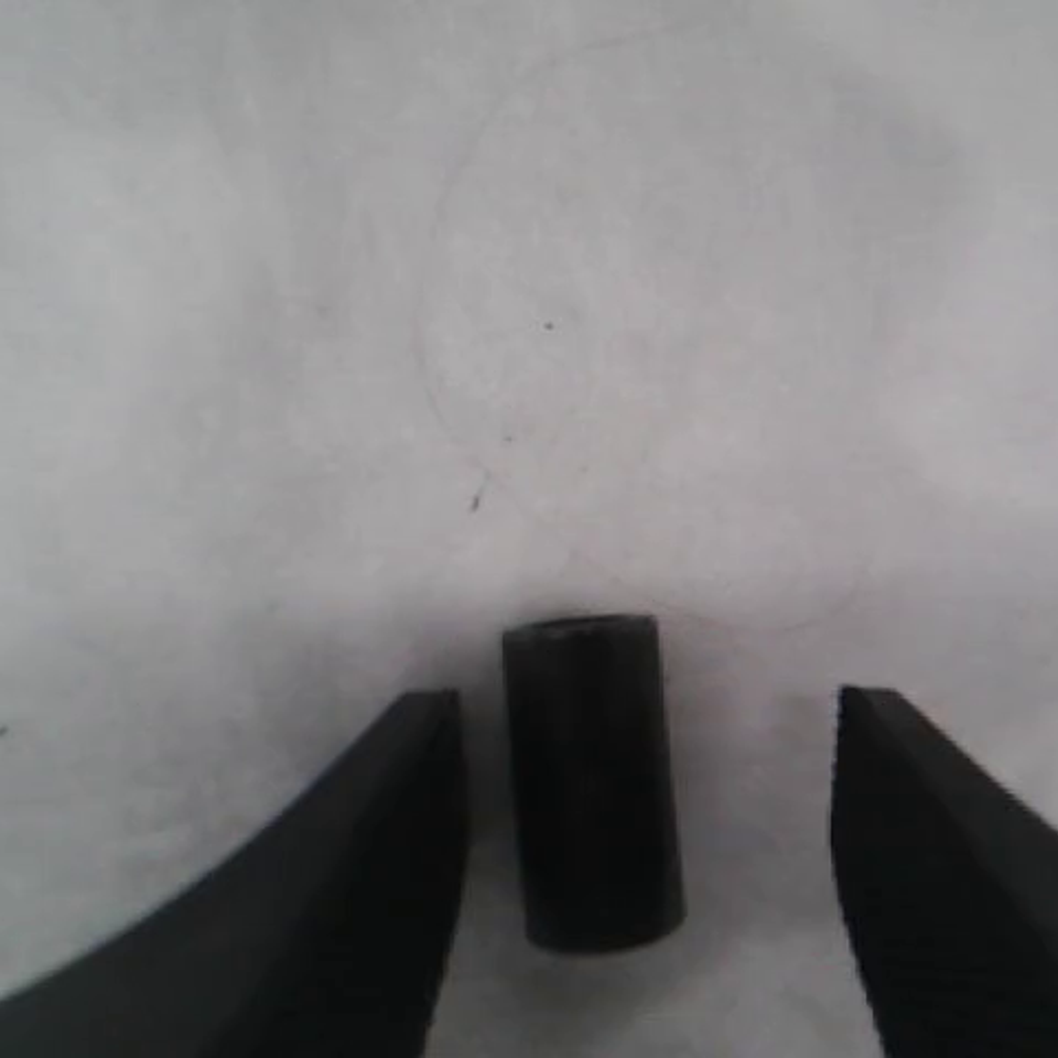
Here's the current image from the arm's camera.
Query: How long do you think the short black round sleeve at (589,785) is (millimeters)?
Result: Probably 34 mm.
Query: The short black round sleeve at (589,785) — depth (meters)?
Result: Roughly 0.113 m.
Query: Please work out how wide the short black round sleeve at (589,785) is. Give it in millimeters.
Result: Somewhere near 17 mm.
